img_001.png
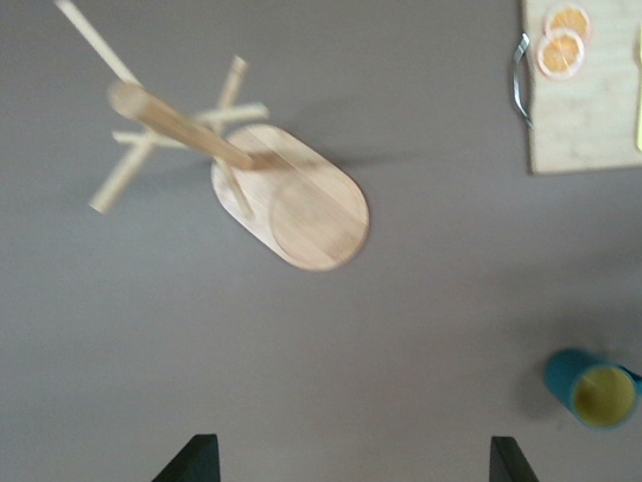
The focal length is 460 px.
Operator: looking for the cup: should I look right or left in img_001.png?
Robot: Right
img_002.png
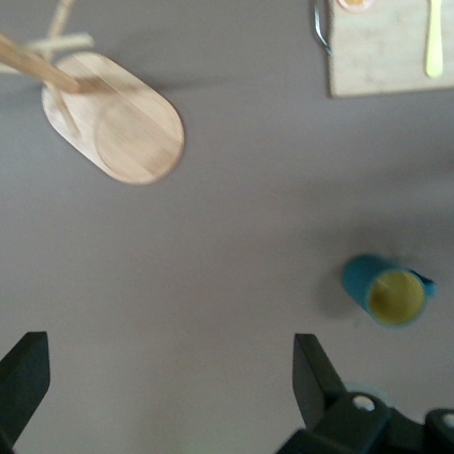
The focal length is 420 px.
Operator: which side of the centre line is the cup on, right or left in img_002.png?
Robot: Right
